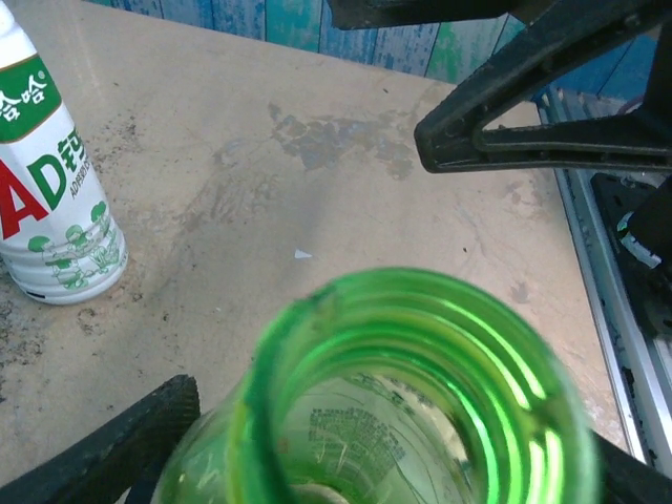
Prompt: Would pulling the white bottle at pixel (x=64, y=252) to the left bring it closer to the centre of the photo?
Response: no

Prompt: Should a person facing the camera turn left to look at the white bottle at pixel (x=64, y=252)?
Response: no

